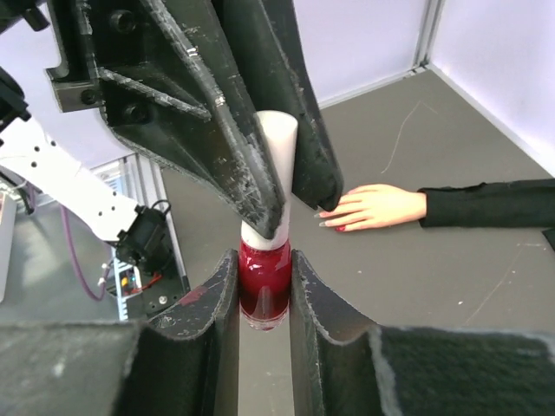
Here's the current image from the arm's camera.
1. Is the small red polish bottle at x=264, y=286 or is the surface at x=521, y=27 the farther one from the camera?
the surface at x=521, y=27
2. If you measured from the camera, would the black sleeve at x=486, y=204 or the surface at x=184, y=240 be closer?
the black sleeve at x=486, y=204
3. which of the surface at x=352, y=182 and the surface at x=212, y=142 does the camera see from farther away
the surface at x=352, y=182
4. What's the depth of the surface at x=138, y=193 in this frame?
74.2 centimetres
5. Say whether the surface at x=284, y=160 sits closer to the lens than the surface at x=401, y=260 does. Answer yes or no.
yes
